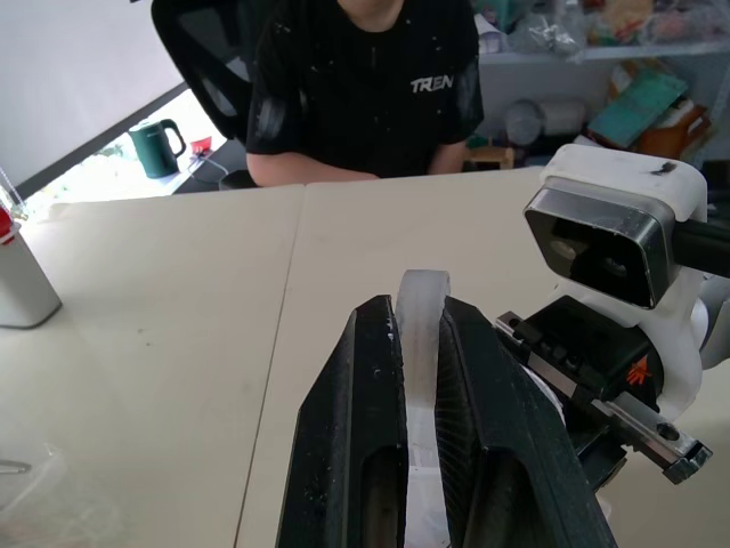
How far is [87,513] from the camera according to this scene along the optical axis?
0.278m

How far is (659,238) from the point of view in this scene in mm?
126

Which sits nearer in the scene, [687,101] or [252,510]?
[252,510]

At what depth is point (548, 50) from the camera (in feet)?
4.102

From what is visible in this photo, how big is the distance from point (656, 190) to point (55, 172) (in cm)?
110.9

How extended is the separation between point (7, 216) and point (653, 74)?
5.217 ft

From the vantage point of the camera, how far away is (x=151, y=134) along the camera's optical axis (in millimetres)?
1366

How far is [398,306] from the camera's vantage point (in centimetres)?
9.4

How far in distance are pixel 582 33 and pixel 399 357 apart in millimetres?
1470

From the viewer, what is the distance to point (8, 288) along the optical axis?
0.406m

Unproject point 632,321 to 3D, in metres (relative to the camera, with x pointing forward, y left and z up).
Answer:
(0.162, -0.096, -0.016)

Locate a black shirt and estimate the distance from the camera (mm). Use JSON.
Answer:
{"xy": [365, 86], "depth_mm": 795}

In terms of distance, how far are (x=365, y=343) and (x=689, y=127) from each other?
1.596 m

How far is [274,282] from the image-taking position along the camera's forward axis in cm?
46.0

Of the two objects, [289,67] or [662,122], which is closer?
[289,67]

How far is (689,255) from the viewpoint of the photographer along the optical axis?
0.128 m

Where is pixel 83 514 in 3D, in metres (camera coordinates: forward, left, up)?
(0.277, 0.176, -0.148)

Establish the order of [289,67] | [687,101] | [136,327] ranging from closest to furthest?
[136,327] < [289,67] < [687,101]
